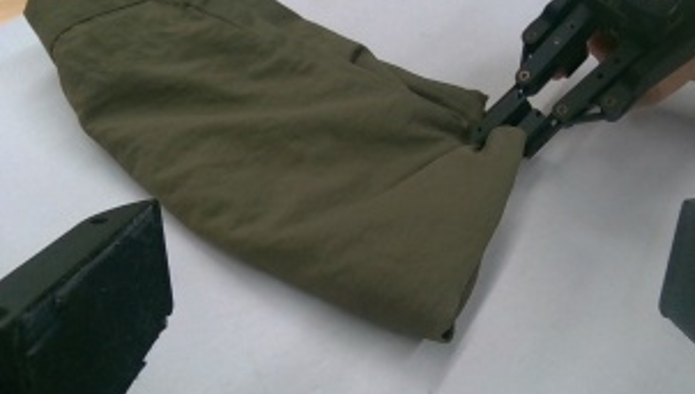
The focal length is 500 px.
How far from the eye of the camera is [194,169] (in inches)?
9.42

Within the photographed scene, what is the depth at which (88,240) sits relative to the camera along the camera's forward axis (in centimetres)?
7.6

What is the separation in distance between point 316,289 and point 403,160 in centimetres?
8.6

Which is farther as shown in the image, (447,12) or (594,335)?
(447,12)

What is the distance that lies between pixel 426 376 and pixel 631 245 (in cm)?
13.3

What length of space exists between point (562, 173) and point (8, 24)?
0.38 m

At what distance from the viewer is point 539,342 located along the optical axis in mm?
213

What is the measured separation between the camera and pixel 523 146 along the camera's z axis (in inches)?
9.99

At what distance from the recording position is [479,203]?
0.23 metres

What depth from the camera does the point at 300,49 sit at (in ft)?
0.98

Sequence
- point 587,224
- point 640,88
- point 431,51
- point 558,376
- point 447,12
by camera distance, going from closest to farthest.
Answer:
1. point 558,376
2. point 640,88
3. point 587,224
4. point 431,51
5. point 447,12

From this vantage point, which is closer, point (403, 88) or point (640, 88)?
point (640, 88)

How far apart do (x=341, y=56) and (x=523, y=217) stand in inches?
5.55

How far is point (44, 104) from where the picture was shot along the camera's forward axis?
298mm

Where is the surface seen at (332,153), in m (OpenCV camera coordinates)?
(-0.007, -0.022, 0.254)

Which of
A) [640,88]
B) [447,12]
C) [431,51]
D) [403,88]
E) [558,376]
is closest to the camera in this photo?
[558,376]

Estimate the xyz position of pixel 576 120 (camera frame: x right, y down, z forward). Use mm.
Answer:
(118, -39, 254)

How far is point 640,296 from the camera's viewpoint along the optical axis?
0.757 feet

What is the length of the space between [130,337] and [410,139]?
20.3 centimetres

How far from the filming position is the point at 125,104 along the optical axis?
0.852 ft

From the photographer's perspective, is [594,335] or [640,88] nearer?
[594,335]

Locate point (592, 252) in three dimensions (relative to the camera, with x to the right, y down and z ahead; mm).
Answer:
(124, 28, 247)
